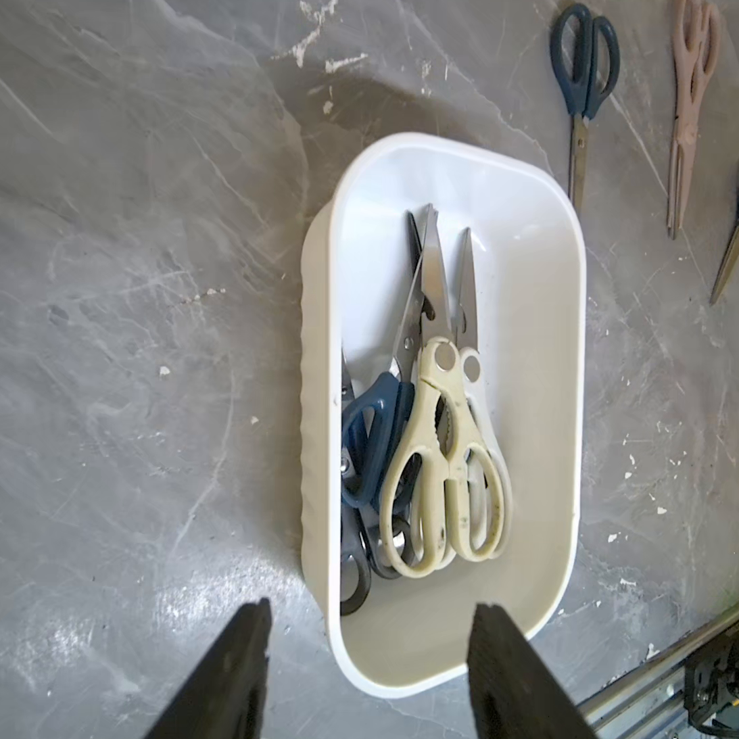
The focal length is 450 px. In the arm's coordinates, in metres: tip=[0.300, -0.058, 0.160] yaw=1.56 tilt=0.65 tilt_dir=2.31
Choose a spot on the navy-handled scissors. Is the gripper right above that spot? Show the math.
Navy-handled scissors: at (583, 94)
Where the gripper would land: (216, 468)
Gap right in the image: about 0.266 m
Gap up in the image: about 0.232 m
Image right, in the arm's axes = (cos(yaw), sin(yaw)) = (cos(1.56), sin(1.56)) = (0.011, 1.000)
Image up, in the arm's axes = (-sin(yaw), cos(yaw)) = (-1.000, 0.011)
Move = gap right * image right + gap up * image up = 0.266 * (0.011, 1.000) + 0.232 * (-1.000, 0.011) = (-0.229, 0.269) m
New position = tip + move = (0.300, -0.058) + (-0.229, 0.269) = (0.071, 0.211) m
Distance to move = sqrt((-0.229)^2 + 0.269^2) = 0.353 m
Lined up (within 0.02 m)? 0.353 >= 0.02, so no
